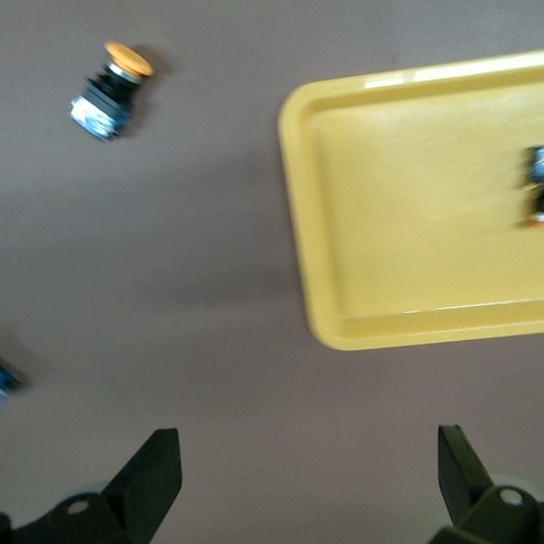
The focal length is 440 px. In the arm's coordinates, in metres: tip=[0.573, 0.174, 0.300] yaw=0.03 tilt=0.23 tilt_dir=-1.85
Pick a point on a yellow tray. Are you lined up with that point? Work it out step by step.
Yellow tray: at (407, 169)
Spot straight below the gripper: (345, 233)
Error right in the picture ~ 0.060 m
Error up in the picture ~ 0.064 m
Picture right, in the arm's axes = (cos(yaw), sin(yaw)) = (cos(0.03), sin(0.03)) = (1.000, 0.030)
Picture up, in the arm's axes = (-sin(yaw), cos(yaw)) = (-0.030, 1.000)
Move = error right * picture right + error up * picture up = 0.060 * (1.000, 0.030) + 0.064 * (-0.030, 1.000) = (0.058, 0.066) m
Goal = tip + move = (0.573, 0.174) + (0.058, 0.066) = (0.631, 0.240) m
Length of the move = sqrt(0.058**2 + 0.066**2) = 0.088 m
Lined up (within 0.02 m)? 0.088 >= 0.02, so no
